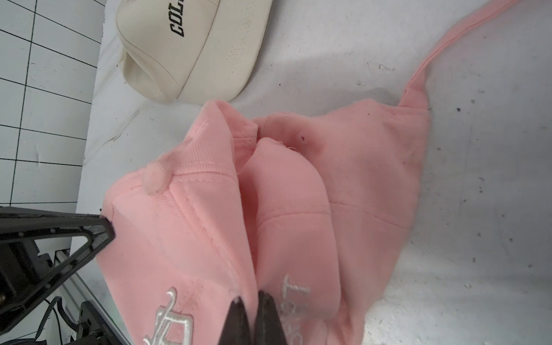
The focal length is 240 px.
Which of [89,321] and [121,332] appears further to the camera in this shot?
[89,321]

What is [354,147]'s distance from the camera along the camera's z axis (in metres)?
0.14

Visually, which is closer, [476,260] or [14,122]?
[476,260]

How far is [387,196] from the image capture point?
14.7 centimetres

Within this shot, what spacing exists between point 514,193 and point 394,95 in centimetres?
8.1

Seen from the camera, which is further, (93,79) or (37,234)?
(93,79)

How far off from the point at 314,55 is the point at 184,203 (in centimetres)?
16.9

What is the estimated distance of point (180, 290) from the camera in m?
0.13

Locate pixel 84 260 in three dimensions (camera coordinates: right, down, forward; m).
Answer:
(-0.132, 0.056, 0.154)

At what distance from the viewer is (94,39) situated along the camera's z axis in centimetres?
52.1

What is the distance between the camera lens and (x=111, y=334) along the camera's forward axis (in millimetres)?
338

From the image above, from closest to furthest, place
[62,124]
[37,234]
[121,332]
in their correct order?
[37,234] < [121,332] < [62,124]

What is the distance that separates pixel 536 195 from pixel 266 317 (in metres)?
0.15

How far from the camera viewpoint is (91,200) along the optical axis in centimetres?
43.7

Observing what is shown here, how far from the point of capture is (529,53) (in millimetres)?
141

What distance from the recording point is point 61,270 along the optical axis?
0.15 metres

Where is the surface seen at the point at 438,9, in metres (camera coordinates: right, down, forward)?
(0.102, -0.096, 0.164)

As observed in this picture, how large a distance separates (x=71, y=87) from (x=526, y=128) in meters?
0.70

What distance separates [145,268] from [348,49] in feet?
0.67

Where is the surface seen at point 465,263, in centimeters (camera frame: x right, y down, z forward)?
(10.5, 4.7, 14.7)

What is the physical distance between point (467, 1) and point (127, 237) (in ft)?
0.82

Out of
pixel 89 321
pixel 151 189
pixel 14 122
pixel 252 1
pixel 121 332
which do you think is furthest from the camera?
pixel 14 122

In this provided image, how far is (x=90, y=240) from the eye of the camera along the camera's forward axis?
154 mm
